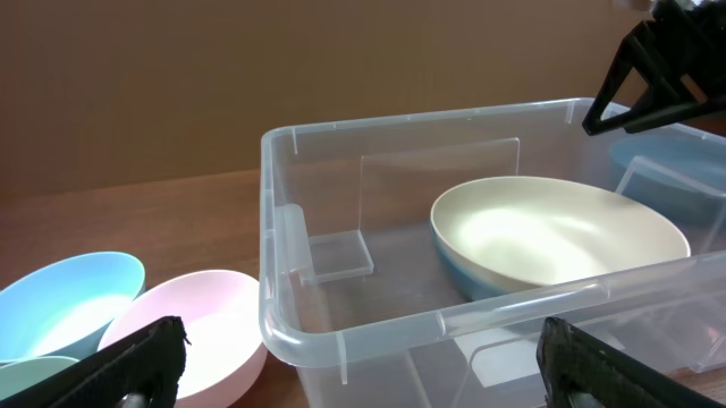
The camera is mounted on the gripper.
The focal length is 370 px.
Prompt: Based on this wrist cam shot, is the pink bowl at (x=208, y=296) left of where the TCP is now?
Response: yes

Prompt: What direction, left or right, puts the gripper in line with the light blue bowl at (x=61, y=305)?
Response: Left, no doubt.

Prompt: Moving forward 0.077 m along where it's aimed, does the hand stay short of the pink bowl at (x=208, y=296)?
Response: yes

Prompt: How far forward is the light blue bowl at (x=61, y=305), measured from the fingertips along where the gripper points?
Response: 186 mm in the pointing direction.

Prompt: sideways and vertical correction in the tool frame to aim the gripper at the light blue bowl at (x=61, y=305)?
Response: Move the gripper 275 mm to the left and 156 mm down.

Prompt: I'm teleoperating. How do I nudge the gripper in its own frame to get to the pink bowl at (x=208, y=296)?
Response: In the end effector's frame, the offset from the fingertips to the pink bowl at (x=208, y=296) is 133 mm to the left, 135 mm down and 174 mm forward.

